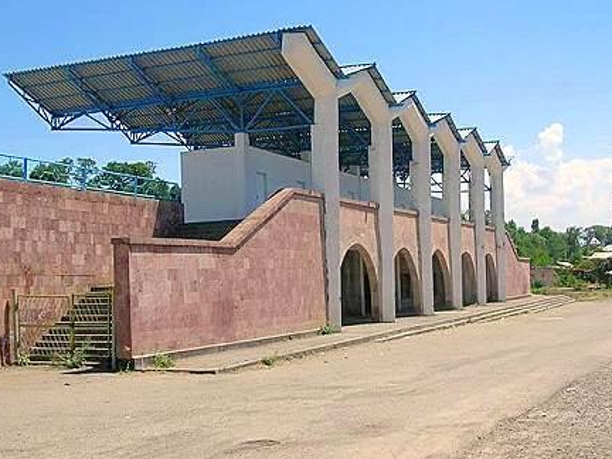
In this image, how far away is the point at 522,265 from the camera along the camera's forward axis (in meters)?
50.4

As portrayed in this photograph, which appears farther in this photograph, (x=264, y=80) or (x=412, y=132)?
(x=412, y=132)

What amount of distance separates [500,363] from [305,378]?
161 inches

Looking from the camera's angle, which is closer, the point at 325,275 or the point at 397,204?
the point at 325,275

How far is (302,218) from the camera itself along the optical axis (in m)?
23.8

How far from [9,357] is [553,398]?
478 inches

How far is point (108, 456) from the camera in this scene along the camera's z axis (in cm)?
867

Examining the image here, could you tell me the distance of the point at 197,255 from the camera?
61.7ft

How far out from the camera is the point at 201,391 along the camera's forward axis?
44.0 ft

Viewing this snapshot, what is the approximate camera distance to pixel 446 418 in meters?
9.91

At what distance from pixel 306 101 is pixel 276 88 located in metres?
3.49

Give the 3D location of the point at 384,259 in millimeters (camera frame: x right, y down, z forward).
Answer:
(2800, 1083, 29438)

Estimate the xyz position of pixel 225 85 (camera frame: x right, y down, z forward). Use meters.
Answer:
(-2.54, -4.58, 26.67)

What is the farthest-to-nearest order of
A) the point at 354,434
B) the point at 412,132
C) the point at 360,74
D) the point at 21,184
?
1. the point at 412,132
2. the point at 360,74
3. the point at 21,184
4. the point at 354,434

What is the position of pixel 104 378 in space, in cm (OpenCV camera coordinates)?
(-372, 276, 1545)

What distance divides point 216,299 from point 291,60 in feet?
26.7

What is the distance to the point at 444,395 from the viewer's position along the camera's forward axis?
11831 millimetres

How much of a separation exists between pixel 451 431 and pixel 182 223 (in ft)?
57.4

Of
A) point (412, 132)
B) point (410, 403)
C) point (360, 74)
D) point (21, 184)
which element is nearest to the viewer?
point (410, 403)

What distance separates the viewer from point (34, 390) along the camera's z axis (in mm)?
14256

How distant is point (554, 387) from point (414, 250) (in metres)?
21.0

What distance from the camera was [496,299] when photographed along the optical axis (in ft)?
148

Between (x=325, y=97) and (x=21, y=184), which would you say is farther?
(x=325, y=97)
